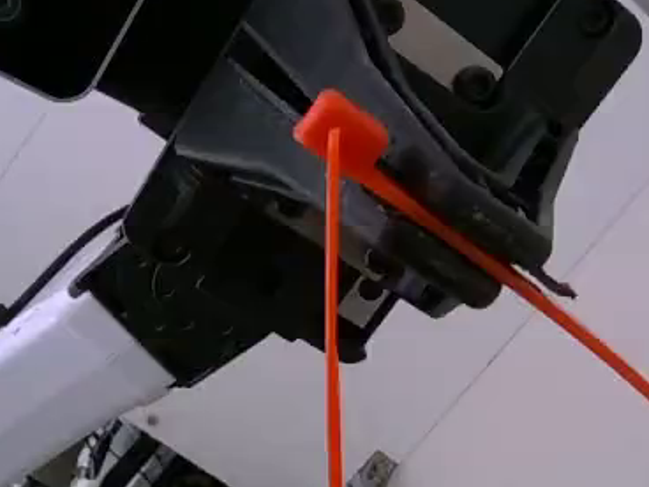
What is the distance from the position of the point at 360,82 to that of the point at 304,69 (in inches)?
0.68

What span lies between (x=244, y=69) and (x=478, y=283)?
0.073 m

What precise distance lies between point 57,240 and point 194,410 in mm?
264

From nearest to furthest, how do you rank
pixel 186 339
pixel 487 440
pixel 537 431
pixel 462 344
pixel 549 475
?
1. pixel 186 339
2. pixel 549 475
3. pixel 537 431
4. pixel 487 440
5. pixel 462 344

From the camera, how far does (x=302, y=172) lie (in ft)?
0.308

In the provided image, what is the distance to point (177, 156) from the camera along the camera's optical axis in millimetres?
142

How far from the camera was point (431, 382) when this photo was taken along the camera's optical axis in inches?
34.47

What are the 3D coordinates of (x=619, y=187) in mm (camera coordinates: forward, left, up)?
(847, -362, 68)

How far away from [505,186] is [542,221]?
0.017 metres

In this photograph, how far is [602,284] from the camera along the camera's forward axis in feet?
2.589

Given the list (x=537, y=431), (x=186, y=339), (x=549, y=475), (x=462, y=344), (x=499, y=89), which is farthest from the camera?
(x=462, y=344)

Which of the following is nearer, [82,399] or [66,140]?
[82,399]

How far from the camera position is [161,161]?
143 millimetres

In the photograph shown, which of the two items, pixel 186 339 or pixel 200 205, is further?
pixel 186 339

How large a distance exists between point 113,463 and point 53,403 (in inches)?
65.53

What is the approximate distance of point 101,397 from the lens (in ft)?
0.863

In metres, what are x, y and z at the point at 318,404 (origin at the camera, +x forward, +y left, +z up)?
(0.872, 0.008, -0.206)

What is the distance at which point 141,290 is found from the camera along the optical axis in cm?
24.0

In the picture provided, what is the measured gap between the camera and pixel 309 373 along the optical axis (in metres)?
0.862

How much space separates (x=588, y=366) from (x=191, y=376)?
571 millimetres

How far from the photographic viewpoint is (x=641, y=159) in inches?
33.15

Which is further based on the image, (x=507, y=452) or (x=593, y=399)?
(x=507, y=452)

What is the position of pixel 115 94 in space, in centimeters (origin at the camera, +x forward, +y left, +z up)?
(16.0, 4.7, 3.4)
